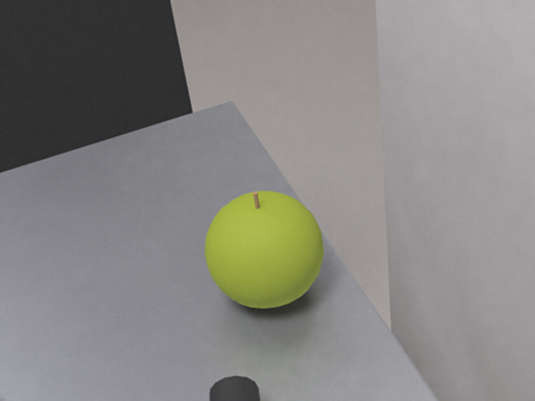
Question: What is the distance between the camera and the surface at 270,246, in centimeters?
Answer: Approx. 48.3 cm.

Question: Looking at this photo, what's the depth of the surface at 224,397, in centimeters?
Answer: Approx. 44.5 cm.

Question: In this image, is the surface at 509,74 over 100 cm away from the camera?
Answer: Nope.

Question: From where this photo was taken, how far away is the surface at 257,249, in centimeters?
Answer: Approx. 48.2 cm.

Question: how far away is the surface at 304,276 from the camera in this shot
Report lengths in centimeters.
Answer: Approx. 49.4 cm.

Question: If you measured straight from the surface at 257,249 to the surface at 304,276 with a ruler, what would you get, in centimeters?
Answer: Approx. 3.1 cm.

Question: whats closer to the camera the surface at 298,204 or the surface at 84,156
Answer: The surface at 298,204.

